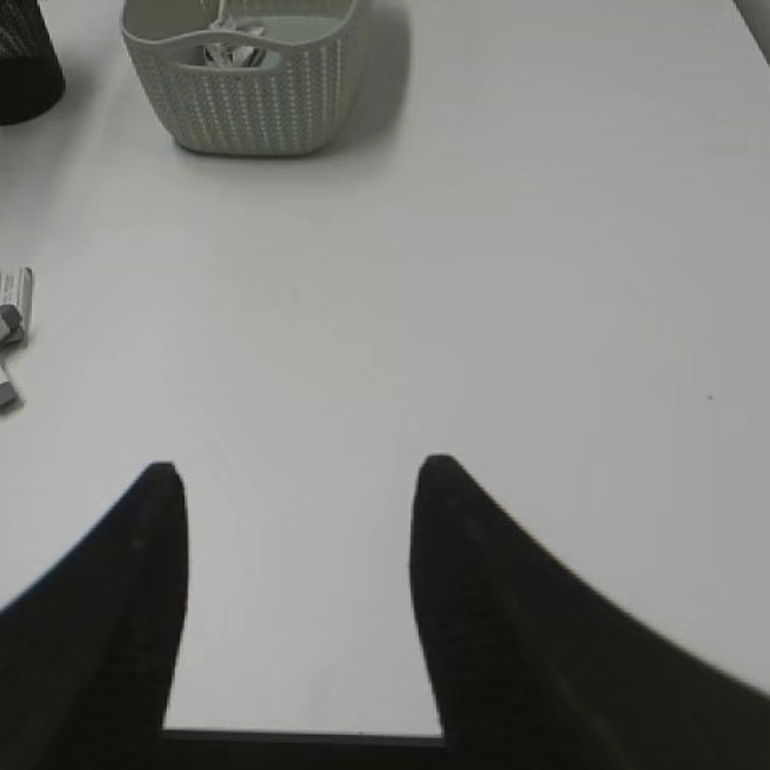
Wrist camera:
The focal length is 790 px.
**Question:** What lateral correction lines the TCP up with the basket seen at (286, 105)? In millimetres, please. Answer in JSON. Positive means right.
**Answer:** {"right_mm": -2}

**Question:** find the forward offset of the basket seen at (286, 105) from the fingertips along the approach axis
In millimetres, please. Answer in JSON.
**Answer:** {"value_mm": 411}

